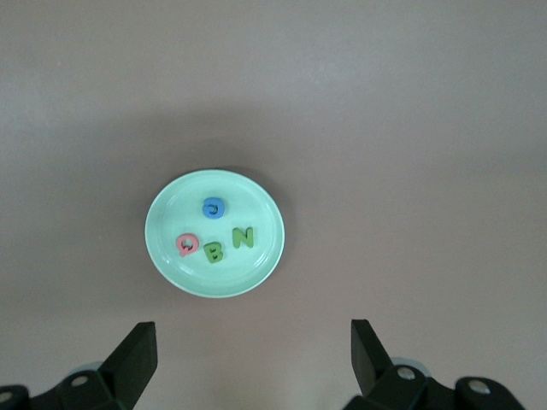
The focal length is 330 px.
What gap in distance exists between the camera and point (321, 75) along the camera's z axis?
0.433 metres

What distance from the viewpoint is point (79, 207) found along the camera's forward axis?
479mm

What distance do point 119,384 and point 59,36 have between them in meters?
0.457

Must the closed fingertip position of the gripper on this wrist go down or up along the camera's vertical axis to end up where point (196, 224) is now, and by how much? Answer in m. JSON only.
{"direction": "up", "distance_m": 0.033}

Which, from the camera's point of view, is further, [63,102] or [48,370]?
[48,370]

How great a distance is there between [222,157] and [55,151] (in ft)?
0.754

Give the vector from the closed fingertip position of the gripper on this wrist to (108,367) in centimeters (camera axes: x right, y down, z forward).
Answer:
(-4.7, -0.4, -5.0)

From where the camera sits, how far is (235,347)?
1.858 ft

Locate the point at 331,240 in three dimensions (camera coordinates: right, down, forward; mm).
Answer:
(85, 52, 508)

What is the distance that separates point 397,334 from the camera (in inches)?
22.37

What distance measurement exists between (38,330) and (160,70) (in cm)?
47.0

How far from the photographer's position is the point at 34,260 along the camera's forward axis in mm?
502

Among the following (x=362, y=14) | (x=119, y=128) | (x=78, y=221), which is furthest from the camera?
(x=78, y=221)

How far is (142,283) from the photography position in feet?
1.709

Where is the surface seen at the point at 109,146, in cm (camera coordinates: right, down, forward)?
(-22.8, -8.3, 45.3)

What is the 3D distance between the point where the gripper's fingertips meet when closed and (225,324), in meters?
0.417

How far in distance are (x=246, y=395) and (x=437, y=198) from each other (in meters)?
0.477

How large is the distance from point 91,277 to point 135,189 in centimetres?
16.7

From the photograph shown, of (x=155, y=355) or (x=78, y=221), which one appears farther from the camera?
(x=78, y=221)

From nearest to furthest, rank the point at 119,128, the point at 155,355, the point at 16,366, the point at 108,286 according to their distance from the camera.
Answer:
the point at 155,355 < the point at 119,128 < the point at 108,286 < the point at 16,366

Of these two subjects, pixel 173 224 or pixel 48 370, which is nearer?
pixel 173 224

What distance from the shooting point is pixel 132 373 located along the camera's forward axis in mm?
123

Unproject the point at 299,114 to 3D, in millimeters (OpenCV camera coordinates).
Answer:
(33, -124, 448)

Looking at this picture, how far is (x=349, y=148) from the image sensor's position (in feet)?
1.525

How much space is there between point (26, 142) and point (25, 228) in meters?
0.130

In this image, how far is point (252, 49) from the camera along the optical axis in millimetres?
421

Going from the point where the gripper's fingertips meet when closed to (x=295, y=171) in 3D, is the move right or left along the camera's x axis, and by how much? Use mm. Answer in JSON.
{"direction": "right", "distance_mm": 39}
